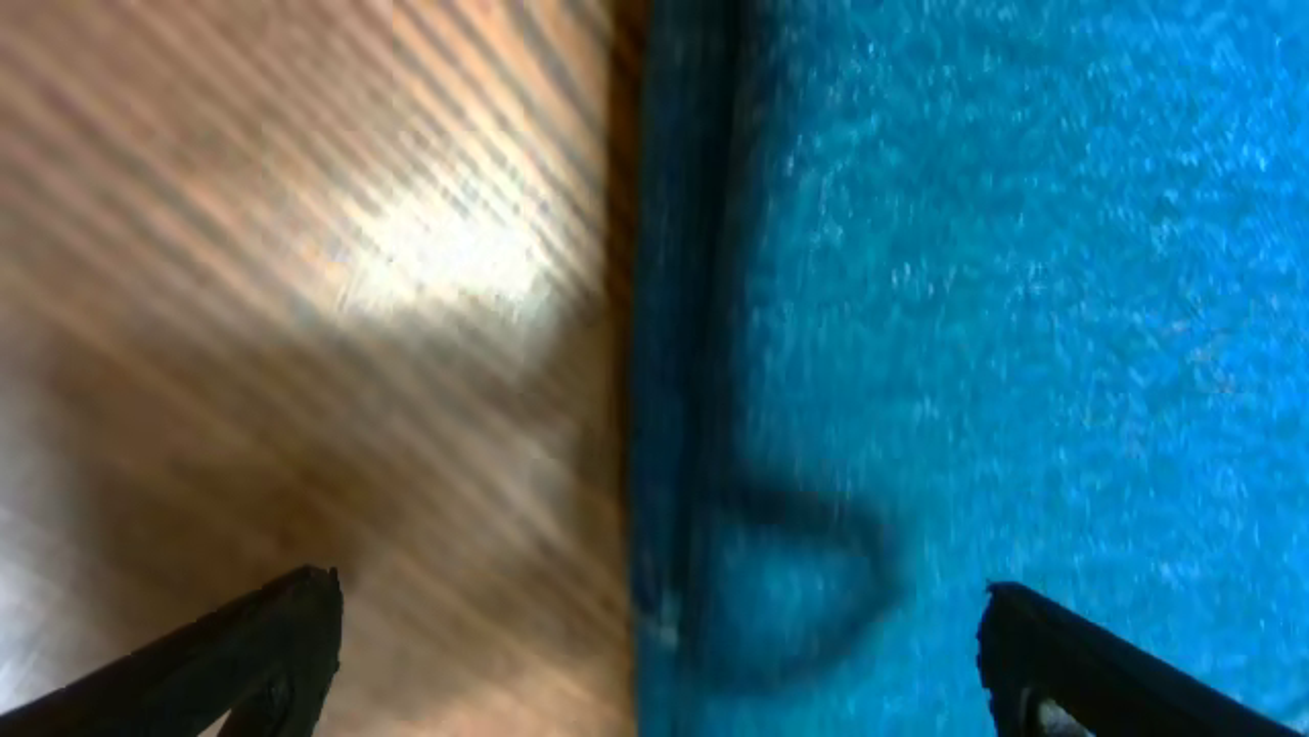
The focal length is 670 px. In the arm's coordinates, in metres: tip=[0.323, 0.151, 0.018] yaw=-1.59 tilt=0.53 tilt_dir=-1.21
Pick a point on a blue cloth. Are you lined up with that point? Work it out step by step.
Blue cloth: pixel (982, 308)
Going straight down, the gripper lands at: (574, 519)
Gap right in the picture: about 0.049 m
Gap up in the picture: about 0.041 m
Picture right, in the arm's axes = (cos(yaw), sin(yaw)) = (cos(-1.59), sin(-1.59)) = (-0.019, -1.000)
Picture up, in the arm's axes = (-sin(yaw), cos(yaw)) = (1.000, -0.019)
Move = gap right * picture right + gap up * picture up = 0.049 * (-0.019, -1.000) + 0.041 * (1.000, -0.019) = (0.040, -0.050) m
Goal = tip + move = (0.323, 0.151) + (0.040, -0.050) = (0.363, 0.101) m
Length of the move = sqrt(0.040^2 + (-0.050)^2) = 0.064 m
Lined up (within 0.02 m)? 0.064 >= 0.02, so no
